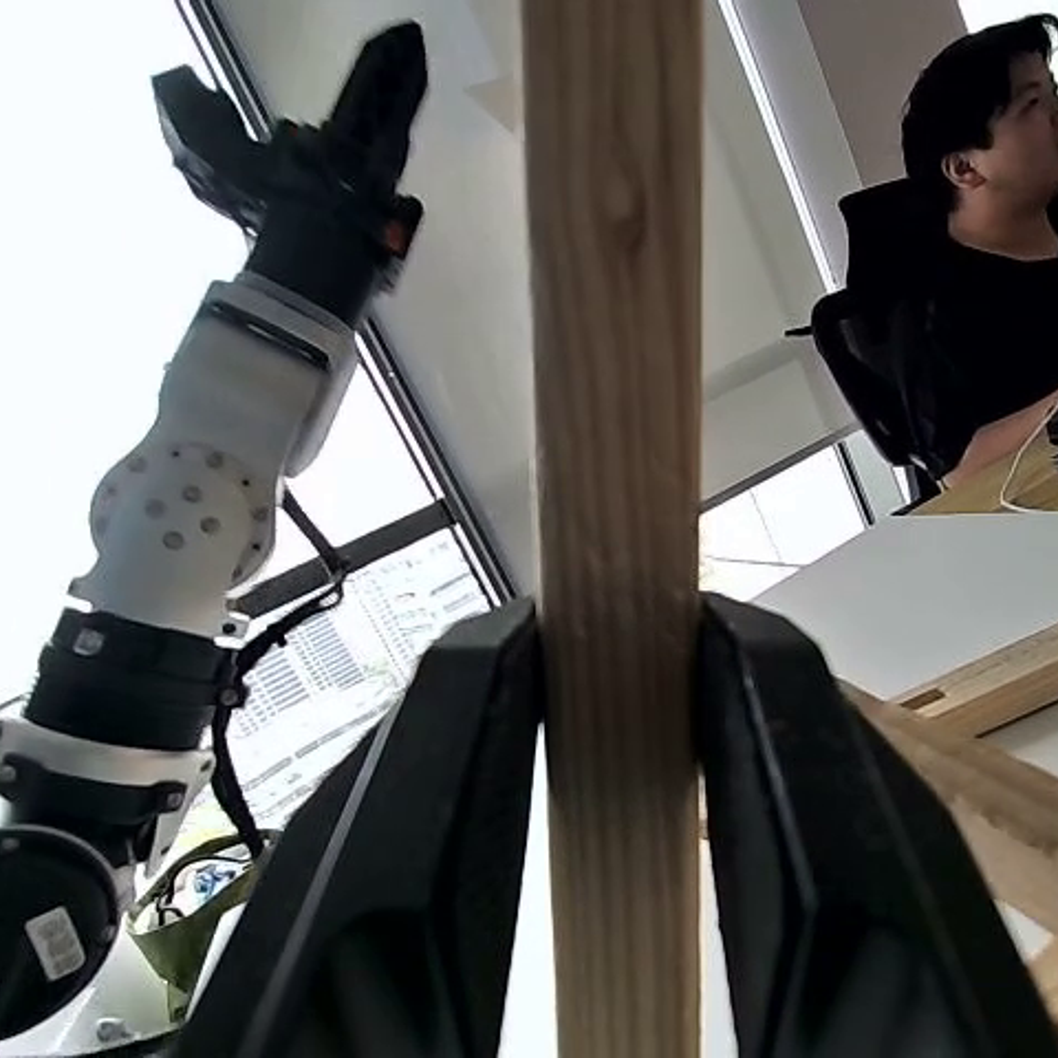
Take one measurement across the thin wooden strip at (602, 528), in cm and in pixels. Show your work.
Actual size ≈ 2.0 cm
Opposite edges: (540, 529), (695, 527)
Size in pixels = √((695 − 540)² + (529 − 527)²) = 155 px
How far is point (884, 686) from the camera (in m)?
0.414
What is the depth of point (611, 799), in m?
0.093
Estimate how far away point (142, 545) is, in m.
0.244
